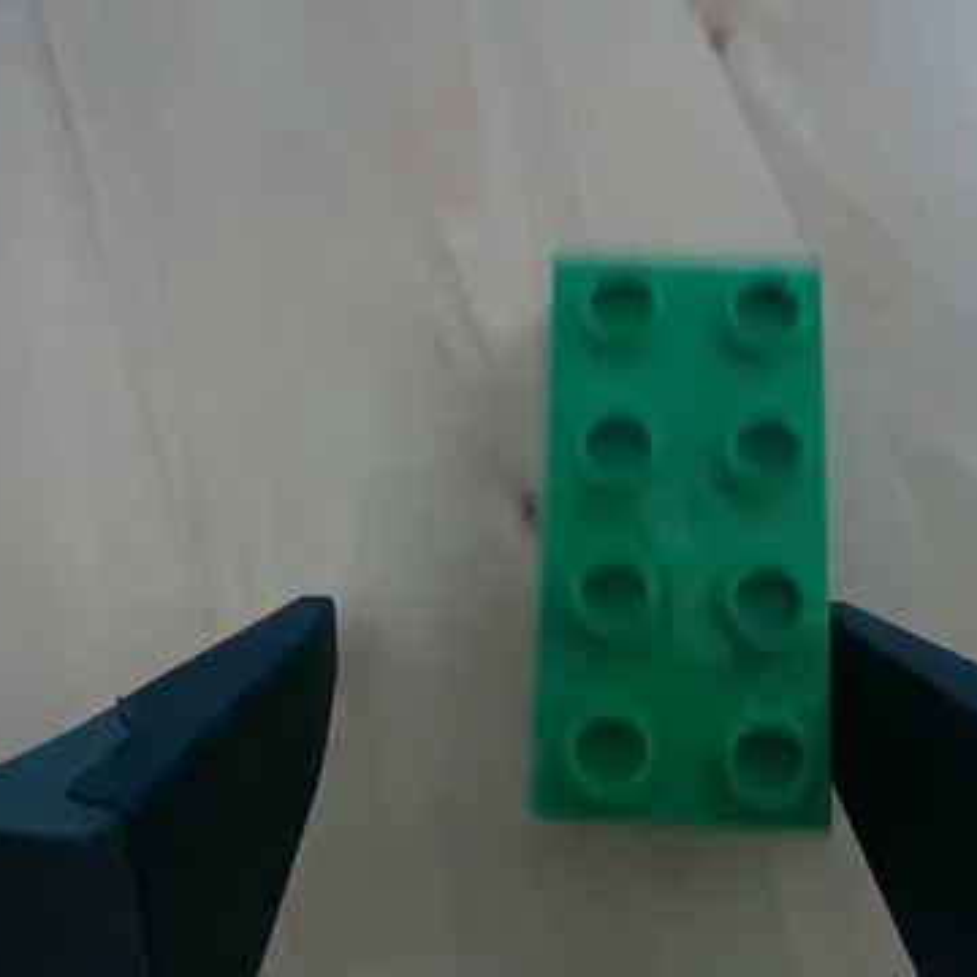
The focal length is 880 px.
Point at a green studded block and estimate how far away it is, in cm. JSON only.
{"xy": [679, 544], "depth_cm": 9.8}
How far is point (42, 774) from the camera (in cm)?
6.4
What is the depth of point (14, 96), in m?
0.158
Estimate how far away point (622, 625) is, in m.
0.094
